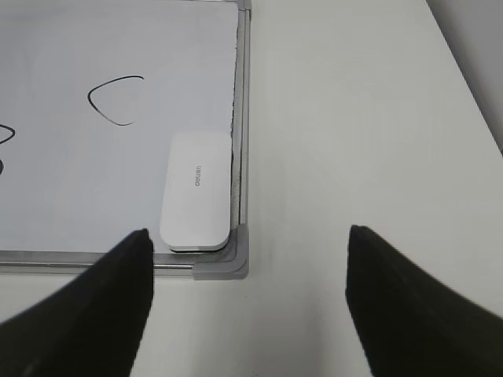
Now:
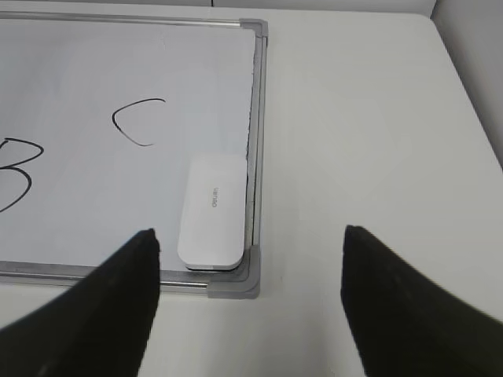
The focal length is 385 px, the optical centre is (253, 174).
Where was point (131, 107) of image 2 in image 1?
[108, 86]
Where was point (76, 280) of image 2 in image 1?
[53, 268]
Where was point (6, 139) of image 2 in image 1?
out of view
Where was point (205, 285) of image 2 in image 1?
[190, 267]
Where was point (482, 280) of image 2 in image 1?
[477, 251]
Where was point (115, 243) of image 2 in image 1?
[94, 227]
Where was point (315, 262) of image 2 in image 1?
[305, 239]
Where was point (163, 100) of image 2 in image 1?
[142, 78]
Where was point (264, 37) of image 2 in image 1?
[247, 10]
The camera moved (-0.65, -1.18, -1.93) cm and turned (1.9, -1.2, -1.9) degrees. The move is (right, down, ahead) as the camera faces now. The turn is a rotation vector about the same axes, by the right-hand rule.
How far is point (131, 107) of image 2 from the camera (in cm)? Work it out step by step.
Same point in image 1: (108, 86)
Lens distortion: small
Corrected for the turn = (108, 86) rotated by (-1.9, 1.2, 1.9) degrees = (121, 95)
Disparity in y = 95 - 107 = -12 px
Pixels from centre = 95 - 174 = -79 px
Depth = (focal length * move down - pixels from centre * move ahead) / disparity = (385 * (-1.18) - (-79) * (-1.93)) / (-12) = (-454.3 - 152.47) / (-12) = -606.77 / (-12) = 50.6 cm
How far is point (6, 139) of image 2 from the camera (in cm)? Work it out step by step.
Same point in image 1: out of view, so can't triangulate
Estimated depth ≈ 47.0 cm
